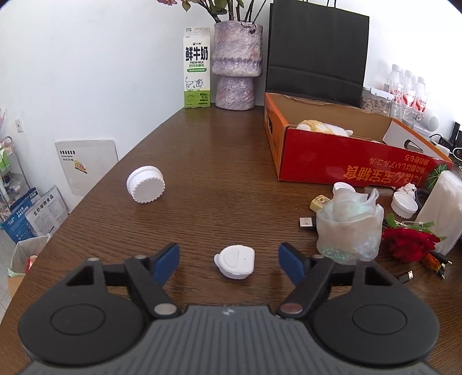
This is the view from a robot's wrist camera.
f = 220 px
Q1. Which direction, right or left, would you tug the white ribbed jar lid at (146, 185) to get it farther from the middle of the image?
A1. Left

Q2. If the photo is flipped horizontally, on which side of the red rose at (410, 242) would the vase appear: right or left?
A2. Right

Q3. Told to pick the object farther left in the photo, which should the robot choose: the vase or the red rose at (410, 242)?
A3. The vase

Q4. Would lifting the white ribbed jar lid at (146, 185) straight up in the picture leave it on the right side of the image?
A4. No

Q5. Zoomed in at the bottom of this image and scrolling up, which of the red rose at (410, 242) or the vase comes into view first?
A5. The red rose

